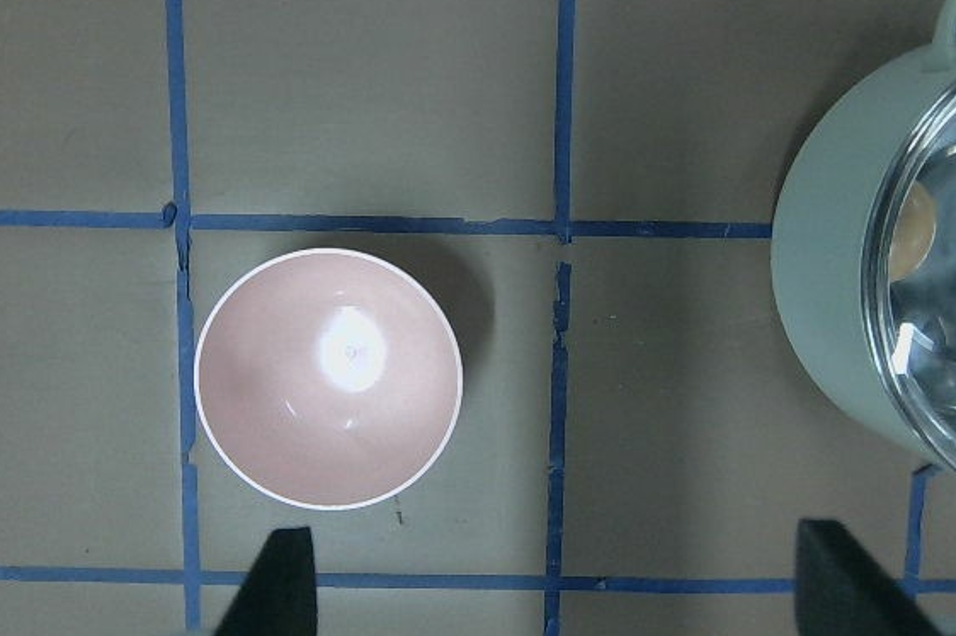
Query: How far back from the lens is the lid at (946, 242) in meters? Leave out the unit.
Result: 0.456
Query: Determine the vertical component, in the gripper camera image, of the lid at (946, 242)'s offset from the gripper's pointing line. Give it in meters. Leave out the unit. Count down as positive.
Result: -0.038
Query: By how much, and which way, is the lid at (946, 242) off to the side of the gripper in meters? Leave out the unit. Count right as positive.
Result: 0.254
